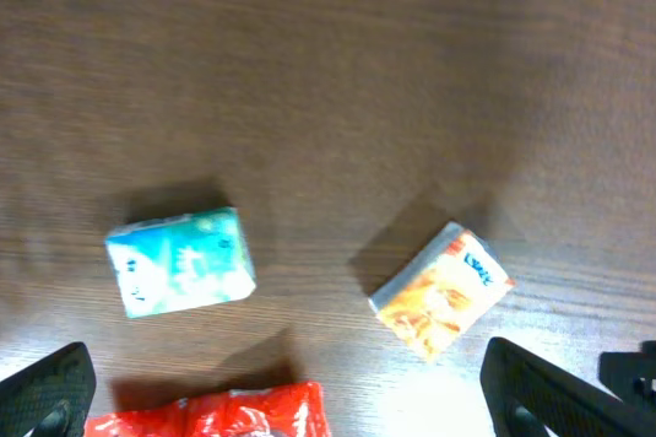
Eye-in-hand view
If we only count the gripper's forward direction, how far is the teal packet from the fingertips (millimetres)?
120 mm forward.
Lateral offset, tool tip to the teal packet (millimetres)?
It comes to 62 mm to the left.
